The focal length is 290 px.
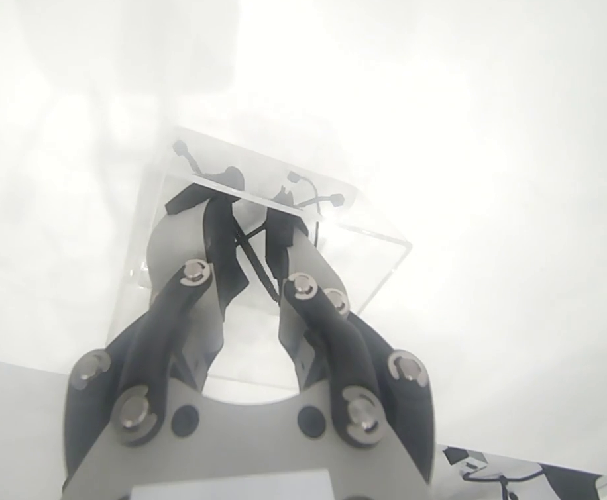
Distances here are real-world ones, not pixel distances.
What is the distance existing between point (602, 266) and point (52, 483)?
2.539 metres

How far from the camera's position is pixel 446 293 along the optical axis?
20.7cm

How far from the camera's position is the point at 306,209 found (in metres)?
0.122

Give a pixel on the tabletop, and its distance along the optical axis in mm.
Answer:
[408, 30], 109 mm

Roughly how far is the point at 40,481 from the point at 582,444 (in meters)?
2.416

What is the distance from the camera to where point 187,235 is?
10.2cm

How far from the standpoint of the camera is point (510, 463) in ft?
8.438

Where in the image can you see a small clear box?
[372, 255]

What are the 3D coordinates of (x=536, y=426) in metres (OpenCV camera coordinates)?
(0.217, 0.165, 0.357)

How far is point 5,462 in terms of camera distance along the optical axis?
1.442 meters

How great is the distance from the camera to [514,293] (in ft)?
0.721

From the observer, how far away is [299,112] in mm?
117

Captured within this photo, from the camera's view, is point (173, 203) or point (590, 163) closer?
point (173, 203)

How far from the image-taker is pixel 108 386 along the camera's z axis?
0.223 ft

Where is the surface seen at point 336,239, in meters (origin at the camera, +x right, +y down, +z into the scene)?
(0.015, -0.007, 0.161)

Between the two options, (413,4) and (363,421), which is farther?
(413,4)

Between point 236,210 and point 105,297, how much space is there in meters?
0.091

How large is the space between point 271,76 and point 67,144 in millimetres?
88
